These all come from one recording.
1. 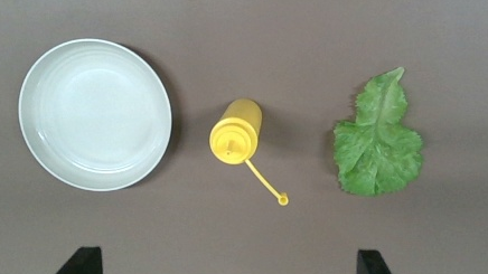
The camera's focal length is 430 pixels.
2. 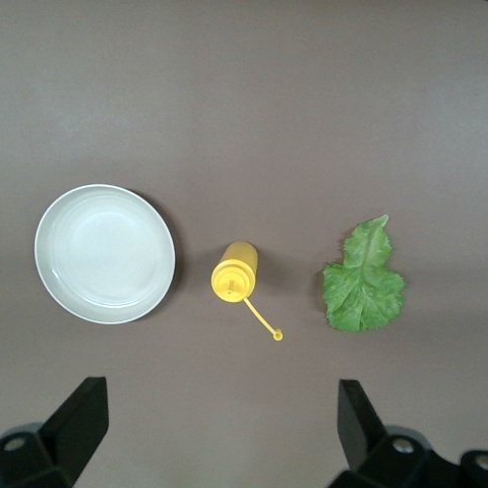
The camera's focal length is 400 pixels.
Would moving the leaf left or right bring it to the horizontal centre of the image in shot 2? left
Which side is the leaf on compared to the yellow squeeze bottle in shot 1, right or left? right
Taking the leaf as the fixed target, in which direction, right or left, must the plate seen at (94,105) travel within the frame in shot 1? right
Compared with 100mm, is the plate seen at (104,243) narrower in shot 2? Nope.
